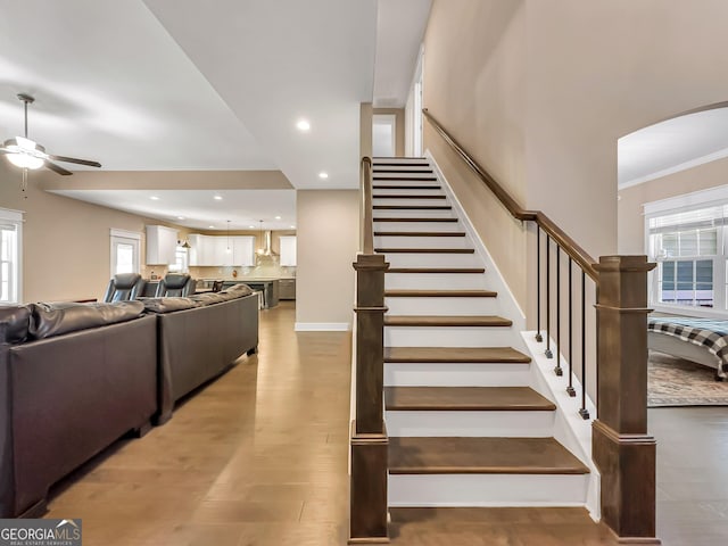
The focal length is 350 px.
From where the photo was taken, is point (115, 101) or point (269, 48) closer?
point (269, 48)

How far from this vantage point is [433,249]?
307 centimetres

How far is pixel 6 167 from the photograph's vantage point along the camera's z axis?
5523 millimetres

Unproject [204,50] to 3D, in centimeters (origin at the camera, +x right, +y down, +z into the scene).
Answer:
(-107, -149, 238)

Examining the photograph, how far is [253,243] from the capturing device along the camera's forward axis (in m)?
12.3

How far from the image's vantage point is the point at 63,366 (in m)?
1.74

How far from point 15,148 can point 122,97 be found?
1.06 metres

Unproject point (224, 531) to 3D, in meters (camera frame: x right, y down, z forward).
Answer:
(-0.58, 1.09, 1.49)

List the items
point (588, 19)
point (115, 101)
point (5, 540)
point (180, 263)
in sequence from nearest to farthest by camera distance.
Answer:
point (5, 540) → point (588, 19) → point (115, 101) → point (180, 263)

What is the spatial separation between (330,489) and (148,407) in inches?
58.2

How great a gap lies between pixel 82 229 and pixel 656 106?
357 inches

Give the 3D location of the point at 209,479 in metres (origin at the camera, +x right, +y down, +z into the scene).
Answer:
(-0.81, 1.08, 1.86)

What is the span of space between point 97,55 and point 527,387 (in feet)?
13.0

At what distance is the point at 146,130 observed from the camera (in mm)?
4426

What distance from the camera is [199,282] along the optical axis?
1038 cm

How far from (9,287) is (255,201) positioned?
13.8ft

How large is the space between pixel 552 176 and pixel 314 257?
4.68 m

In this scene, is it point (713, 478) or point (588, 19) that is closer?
point (713, 478)

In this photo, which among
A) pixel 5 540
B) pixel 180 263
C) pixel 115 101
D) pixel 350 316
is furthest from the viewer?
pixel 180 263

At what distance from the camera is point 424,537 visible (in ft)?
4.67

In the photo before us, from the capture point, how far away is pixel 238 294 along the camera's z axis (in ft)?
14.4

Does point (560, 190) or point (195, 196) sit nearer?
point (560, 190)

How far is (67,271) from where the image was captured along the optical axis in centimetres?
682
